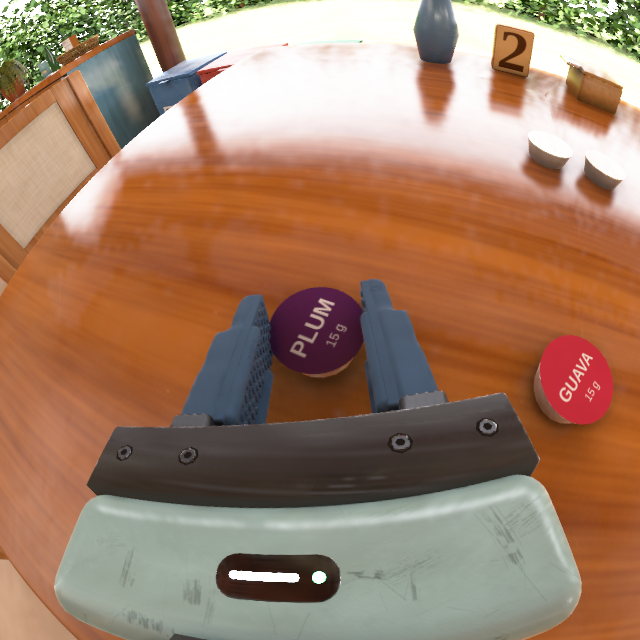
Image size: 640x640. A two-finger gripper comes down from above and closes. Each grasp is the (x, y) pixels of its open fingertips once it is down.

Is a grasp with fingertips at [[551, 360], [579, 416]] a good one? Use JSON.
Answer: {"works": false, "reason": "too_narrow"}

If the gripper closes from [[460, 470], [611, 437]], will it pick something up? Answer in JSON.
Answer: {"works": false, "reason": "slips"}

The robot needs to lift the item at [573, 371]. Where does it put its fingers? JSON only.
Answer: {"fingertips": [[532, 333], [596, 443]]}

